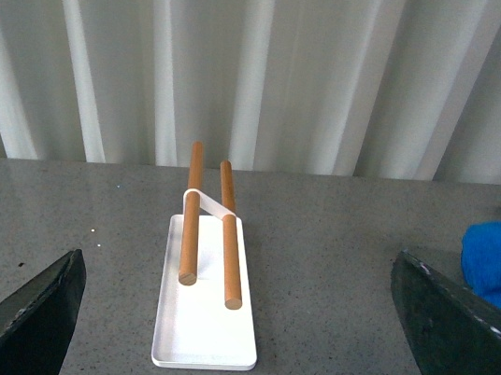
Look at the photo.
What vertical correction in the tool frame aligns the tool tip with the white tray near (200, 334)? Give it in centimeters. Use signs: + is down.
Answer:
+26.0
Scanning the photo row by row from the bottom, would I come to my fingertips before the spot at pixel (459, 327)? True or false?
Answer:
false
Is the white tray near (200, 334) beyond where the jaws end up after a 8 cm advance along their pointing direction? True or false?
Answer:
true
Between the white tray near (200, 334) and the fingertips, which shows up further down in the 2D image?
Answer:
the white tray near (200, 334)
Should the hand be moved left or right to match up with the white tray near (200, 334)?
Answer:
left
